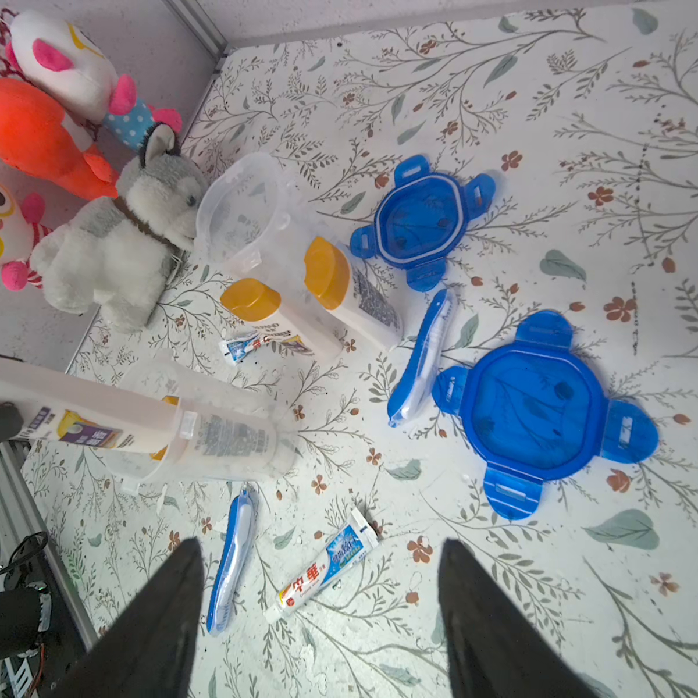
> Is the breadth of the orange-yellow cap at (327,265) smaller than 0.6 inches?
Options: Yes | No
No
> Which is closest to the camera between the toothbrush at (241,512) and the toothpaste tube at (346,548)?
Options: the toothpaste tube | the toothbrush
the toothpaste tube
